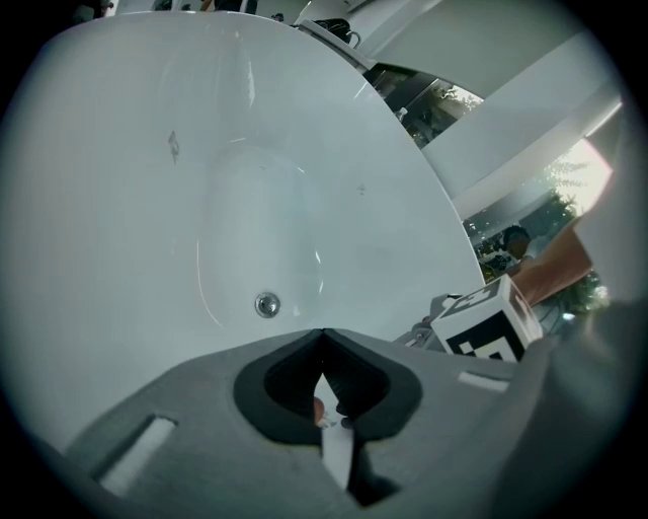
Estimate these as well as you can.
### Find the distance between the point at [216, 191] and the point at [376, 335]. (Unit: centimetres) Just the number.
65.1

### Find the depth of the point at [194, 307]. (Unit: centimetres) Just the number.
29.8

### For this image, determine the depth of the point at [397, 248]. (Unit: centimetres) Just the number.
36.4

